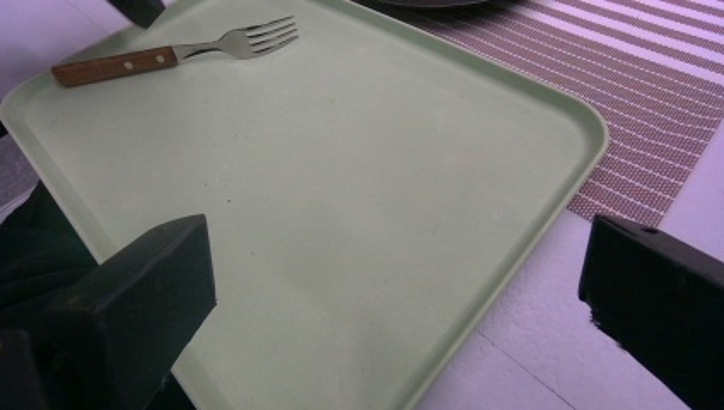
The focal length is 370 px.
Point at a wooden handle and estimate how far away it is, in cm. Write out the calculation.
Pixel: (105, 69)
Opposite edges: (55, 77), (174, 56)
Apparent span = sqrt((174 - 55)^2 + (77 - 56)^2) = 121 px
Physical span ≈ 9.7 cm
Depth = focal length * physical span / apparent span = 370 * 9.7 / 121 = 29.7 cm
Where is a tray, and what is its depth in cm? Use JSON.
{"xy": [381, 163], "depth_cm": 23.5}
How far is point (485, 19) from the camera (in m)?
0.307
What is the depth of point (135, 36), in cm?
33.7
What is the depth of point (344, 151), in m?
0.243
